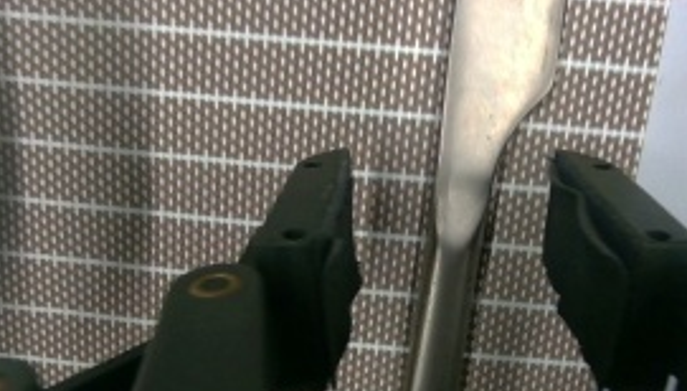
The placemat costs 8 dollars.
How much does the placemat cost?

8 dollars

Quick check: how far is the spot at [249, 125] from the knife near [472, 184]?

Just about 4.9 centimeters.

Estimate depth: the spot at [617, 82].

Its depth is about 10.7 centimeters.

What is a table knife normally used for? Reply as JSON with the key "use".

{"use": "cutting and spreading food"}

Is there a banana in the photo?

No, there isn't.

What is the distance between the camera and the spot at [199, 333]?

It's about 6.3 centimeters away.

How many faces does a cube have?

Six faces

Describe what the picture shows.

A shiny metal knife lies on a brown woven surface with pale lines, between the dark jaws of a gripper.

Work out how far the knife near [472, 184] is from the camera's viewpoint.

11.4 centimeters.

